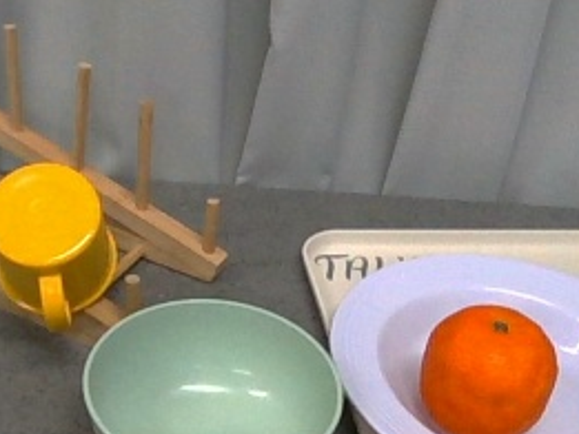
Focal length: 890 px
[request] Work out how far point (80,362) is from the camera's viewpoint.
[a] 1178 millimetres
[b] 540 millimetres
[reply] b
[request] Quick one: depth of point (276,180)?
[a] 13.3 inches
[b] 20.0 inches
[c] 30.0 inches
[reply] c
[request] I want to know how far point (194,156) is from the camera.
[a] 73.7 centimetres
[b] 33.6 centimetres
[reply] a
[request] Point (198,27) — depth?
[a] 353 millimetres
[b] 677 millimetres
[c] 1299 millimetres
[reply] b
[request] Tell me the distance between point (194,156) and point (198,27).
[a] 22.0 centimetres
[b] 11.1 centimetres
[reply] b
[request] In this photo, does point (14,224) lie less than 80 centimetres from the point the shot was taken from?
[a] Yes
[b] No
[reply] a
